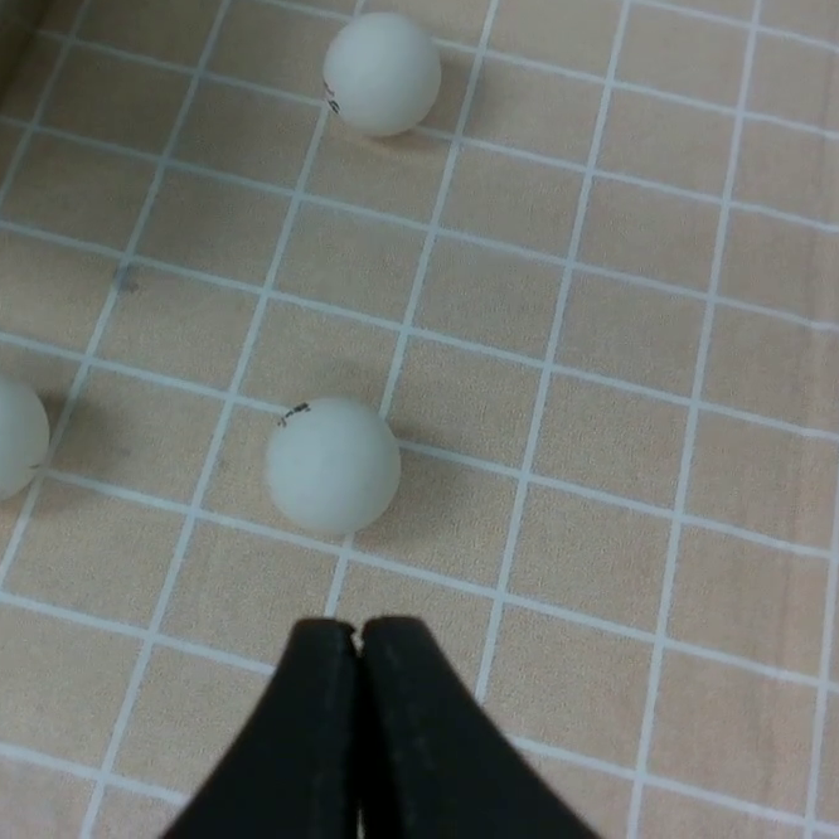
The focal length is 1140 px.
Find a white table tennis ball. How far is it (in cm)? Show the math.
Position in the image: (382, 62)
Edges: (340, 32), (425, 117)
Apparent size = √((425 − 340)² + (117 − 32)²) = 120 px
Real size ≈ 3.9 cm
Distance from the camera = focal length × real size / apparent size = 1140 × 3.9 / 120 = 37.0 cm
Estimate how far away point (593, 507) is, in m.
0.352
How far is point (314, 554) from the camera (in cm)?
34.2
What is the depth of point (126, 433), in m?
0.354
